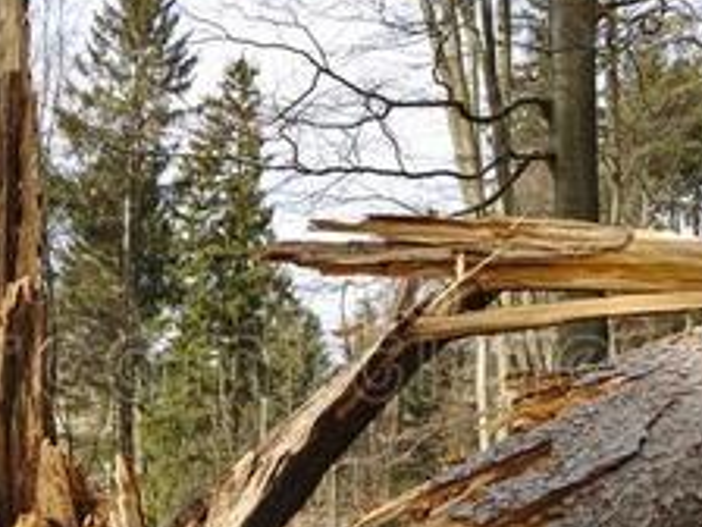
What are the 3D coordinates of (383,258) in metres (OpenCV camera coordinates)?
(0.12, -0.01, 3.60)

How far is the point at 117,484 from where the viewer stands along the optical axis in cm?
308

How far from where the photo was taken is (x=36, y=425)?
11.2ft

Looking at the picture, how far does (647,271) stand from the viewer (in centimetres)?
378

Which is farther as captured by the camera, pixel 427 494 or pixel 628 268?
pixel 628 268

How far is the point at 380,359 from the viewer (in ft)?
11.1

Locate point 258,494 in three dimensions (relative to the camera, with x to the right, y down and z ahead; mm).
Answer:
(-321, 798, 3238)

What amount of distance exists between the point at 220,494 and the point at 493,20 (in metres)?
7.32

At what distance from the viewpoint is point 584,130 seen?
17.8ft

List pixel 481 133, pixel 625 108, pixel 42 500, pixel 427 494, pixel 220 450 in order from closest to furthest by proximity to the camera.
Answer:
pixel 427 494 → pixel 42 500 → pixel 481 133 → pixel 625 108 → pixel 220 450

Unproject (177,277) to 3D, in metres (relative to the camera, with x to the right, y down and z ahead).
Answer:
(-4.33, 0.39, 23.56)

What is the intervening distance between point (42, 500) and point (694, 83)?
10.0 meters

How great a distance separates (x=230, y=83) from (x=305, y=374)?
7.50m

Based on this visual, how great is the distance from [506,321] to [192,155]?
340cm

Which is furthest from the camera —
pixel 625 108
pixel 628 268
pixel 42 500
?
pixel 625 108

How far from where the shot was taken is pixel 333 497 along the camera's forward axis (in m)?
18.2

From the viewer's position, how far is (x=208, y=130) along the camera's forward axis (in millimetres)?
6937

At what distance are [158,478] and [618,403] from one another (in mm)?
21370

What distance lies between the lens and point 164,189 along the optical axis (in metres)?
22.1

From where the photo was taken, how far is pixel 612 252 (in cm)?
373

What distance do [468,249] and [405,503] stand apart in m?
1.26

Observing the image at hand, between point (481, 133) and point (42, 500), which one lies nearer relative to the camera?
point (42, 500)

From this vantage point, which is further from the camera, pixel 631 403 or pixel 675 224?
pixel 675 224
